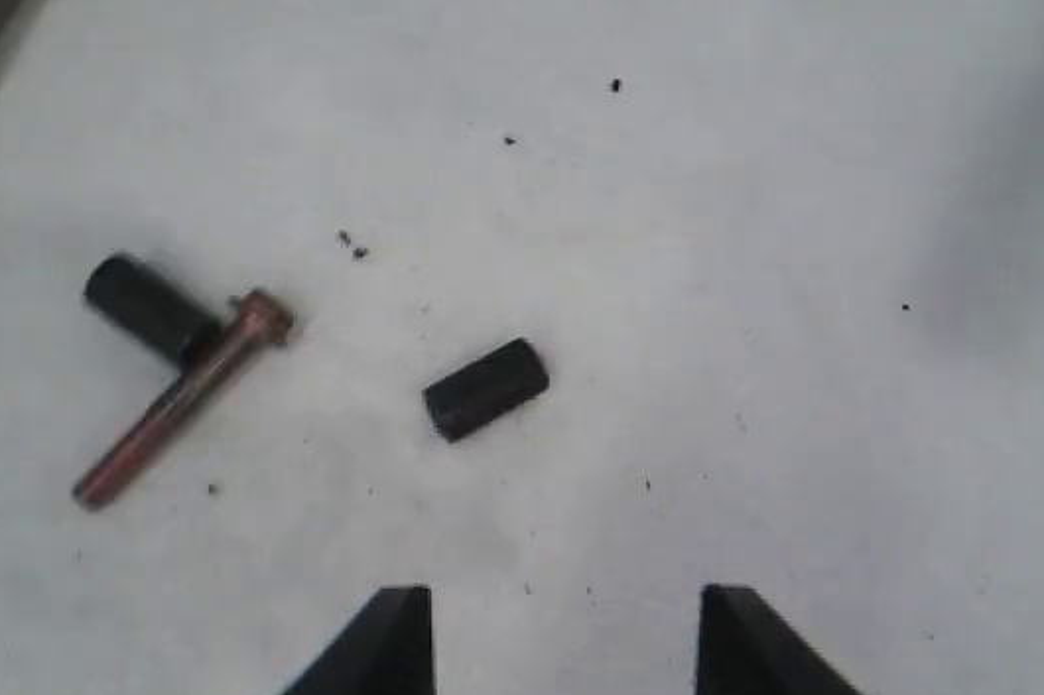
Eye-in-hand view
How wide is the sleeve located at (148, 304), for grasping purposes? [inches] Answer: 0.7 inches
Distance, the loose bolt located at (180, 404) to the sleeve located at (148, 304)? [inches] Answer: 1.2 inches
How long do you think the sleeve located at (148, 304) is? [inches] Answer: 1.4 inches
